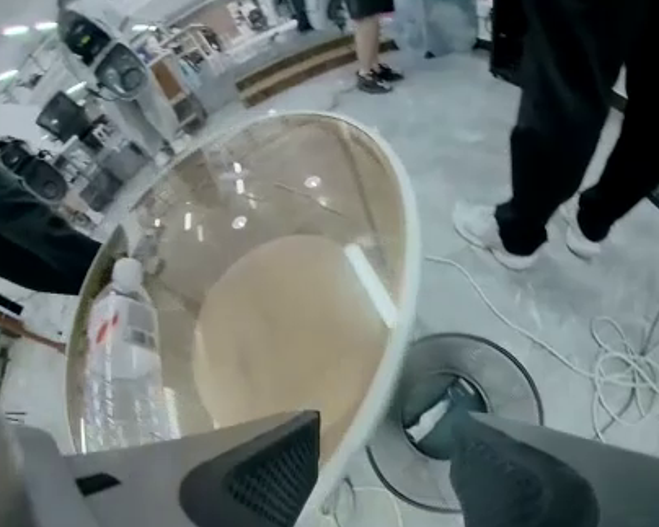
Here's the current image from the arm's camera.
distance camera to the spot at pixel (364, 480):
0.430 metres.
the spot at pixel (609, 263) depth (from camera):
0.425 metres.
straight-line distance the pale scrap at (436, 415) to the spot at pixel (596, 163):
1.129 metres.
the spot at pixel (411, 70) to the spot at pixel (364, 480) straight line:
2.191 metres.
